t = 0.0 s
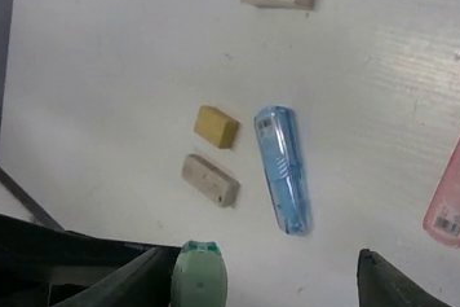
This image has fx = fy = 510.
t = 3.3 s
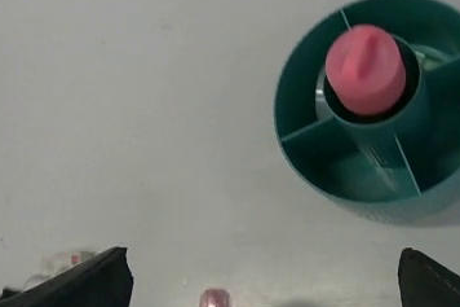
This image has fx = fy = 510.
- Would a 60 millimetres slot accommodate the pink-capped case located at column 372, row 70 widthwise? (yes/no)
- Yes
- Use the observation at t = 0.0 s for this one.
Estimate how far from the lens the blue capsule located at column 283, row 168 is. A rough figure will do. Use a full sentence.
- In camera coordinates, the blue capsule located at column 283, row 168 has a depth of 327 millimetres.
